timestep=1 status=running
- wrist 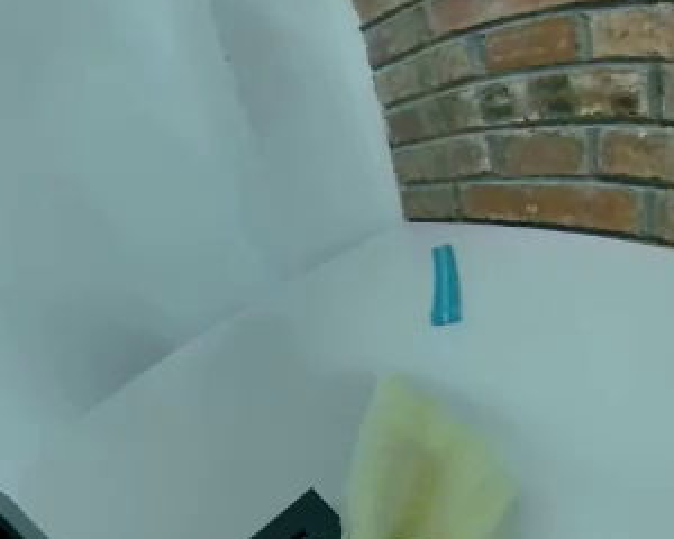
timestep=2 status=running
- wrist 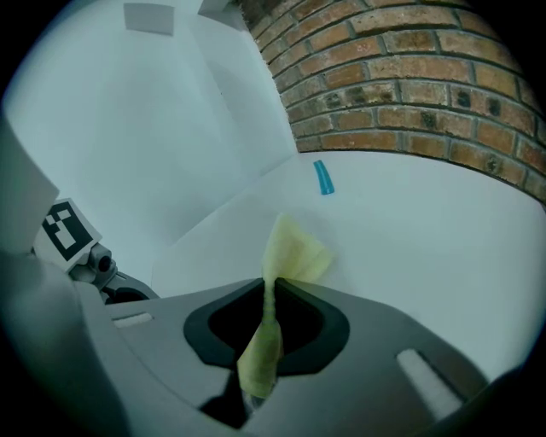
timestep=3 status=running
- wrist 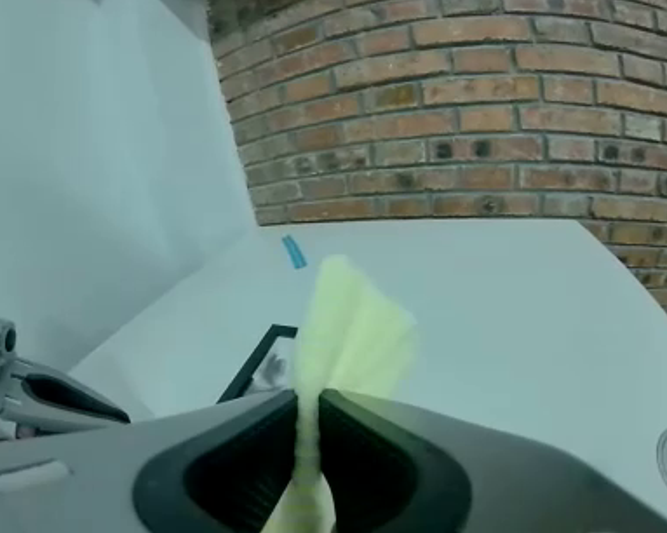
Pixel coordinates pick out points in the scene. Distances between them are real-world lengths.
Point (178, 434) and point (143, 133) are 58.0 centimetres apart.
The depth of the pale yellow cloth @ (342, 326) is 12.1 centimetres.
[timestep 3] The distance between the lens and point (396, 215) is 59.8 centimetres.
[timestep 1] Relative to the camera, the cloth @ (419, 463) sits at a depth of 10.5 centimetres.
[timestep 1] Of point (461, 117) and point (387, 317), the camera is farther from point (461, 117).
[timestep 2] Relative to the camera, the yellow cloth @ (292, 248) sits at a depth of 12.3 centimetres.
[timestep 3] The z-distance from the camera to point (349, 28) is 42.7 centimetres.
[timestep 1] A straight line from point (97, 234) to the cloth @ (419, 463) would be 40.4 centimetres long.
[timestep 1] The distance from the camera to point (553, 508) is 9.2 centimetres.
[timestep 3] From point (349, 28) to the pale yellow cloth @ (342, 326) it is 60.1 centimetres.
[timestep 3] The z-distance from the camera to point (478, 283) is 33.9 centimetres.
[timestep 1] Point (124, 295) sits 37.1 centimetres from the camera.
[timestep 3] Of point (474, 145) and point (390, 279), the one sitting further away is point (474, 145).
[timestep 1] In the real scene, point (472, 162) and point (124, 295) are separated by 44.9 centimetres, point to point.
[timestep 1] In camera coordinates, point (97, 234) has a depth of 35.4 centimetres.
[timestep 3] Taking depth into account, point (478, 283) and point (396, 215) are 30.0 centimetres apart.
